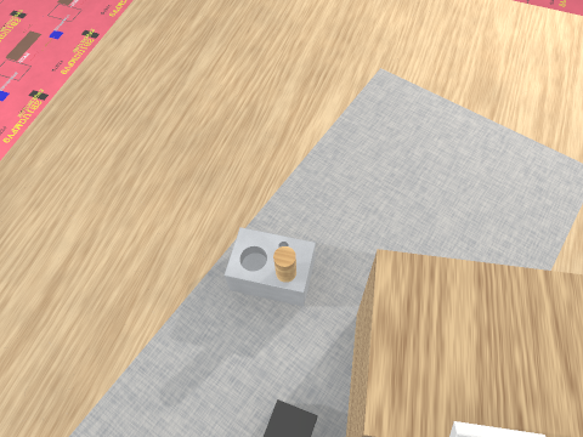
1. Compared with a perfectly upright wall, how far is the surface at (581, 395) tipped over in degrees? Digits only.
90
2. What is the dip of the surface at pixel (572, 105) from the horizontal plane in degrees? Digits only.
0
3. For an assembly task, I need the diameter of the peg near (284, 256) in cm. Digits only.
1.8
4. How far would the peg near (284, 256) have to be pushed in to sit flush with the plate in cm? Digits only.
3.4
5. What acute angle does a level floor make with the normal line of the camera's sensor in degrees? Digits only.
61
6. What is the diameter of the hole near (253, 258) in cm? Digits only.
2.4
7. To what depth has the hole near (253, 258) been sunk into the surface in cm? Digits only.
1.4
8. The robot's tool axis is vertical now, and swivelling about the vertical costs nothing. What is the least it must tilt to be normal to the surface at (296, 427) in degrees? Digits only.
0
